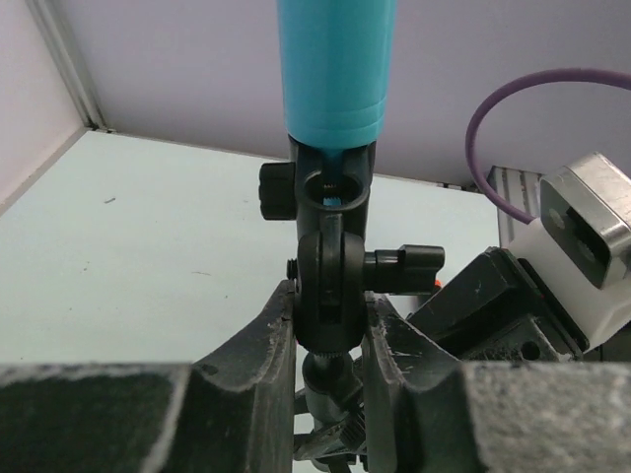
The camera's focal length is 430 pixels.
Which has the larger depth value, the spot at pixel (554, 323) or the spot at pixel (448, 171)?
spot at pixel (448, 171)
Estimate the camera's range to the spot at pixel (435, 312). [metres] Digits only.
0.194
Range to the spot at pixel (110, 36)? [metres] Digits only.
0.685
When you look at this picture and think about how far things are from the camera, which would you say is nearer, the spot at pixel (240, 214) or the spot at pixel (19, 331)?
spot at pixel (19, 331)
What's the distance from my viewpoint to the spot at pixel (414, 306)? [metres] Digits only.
0.526
